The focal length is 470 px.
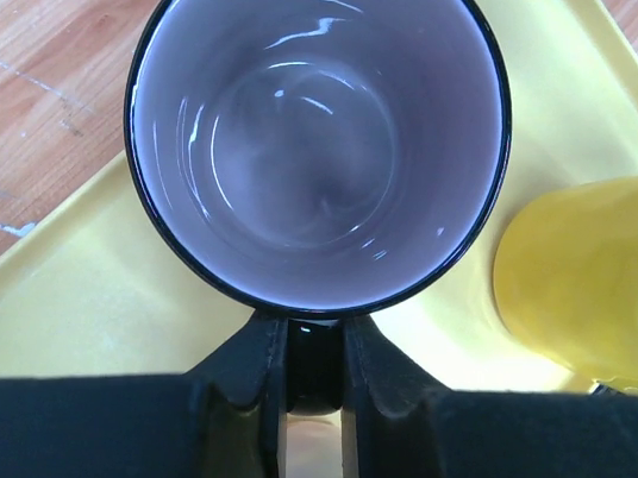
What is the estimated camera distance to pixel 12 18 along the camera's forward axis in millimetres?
170

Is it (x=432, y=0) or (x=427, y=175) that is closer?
(x=432, y=0)

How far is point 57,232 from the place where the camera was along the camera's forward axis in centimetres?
17.0

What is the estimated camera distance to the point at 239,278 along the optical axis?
10.7 centimetres

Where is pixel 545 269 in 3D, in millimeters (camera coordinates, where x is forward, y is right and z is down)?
(179, 88, 12)

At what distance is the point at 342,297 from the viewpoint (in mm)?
111

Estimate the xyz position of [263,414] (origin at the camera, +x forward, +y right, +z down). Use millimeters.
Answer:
(66, -8, 25)

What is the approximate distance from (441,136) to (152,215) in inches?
3.02

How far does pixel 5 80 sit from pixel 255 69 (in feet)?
0.344

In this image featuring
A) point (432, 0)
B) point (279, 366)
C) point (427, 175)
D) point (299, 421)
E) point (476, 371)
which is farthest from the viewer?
point (476, 371)

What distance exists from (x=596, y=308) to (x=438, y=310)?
7.1 centimetres

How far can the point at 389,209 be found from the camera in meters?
0.139

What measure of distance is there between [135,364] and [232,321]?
4.1cm

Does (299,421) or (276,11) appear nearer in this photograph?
(276,11)

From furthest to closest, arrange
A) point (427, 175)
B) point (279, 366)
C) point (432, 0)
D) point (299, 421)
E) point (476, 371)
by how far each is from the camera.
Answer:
point (476, 371), point (299, 421), point (427, 175), point (432, 0), point (279, 366)

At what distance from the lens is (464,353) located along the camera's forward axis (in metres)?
0.216

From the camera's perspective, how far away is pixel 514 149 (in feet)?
0.721

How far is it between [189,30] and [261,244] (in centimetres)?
6.0

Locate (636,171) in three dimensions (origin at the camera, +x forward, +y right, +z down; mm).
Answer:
(237, 163, -35)

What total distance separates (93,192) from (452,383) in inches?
6.84

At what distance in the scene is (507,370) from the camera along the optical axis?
0.221 metres

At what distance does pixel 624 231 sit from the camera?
14.8 cm

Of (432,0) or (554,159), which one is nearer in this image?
(432,0)
